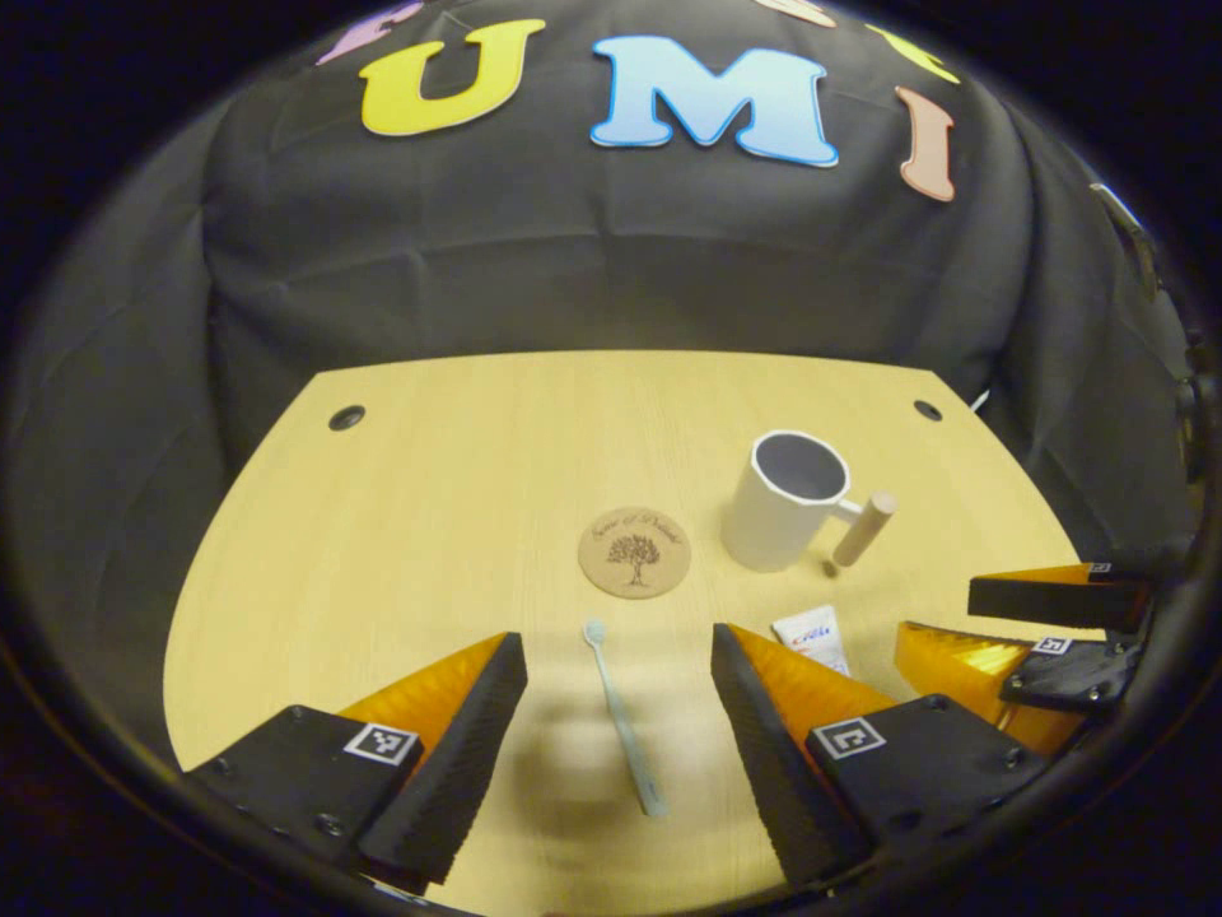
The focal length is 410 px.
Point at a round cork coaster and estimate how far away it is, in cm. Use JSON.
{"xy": [634, 543], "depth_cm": 33.8}
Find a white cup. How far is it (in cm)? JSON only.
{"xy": [798, 479], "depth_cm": 32.7}
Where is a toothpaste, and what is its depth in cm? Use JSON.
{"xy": [810, 632], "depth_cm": 27.4}
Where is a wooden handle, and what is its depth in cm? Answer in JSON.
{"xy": [877, 511], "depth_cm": 25.2}
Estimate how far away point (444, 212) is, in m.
0.45
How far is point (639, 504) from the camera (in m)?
0.37
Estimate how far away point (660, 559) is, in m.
0.33
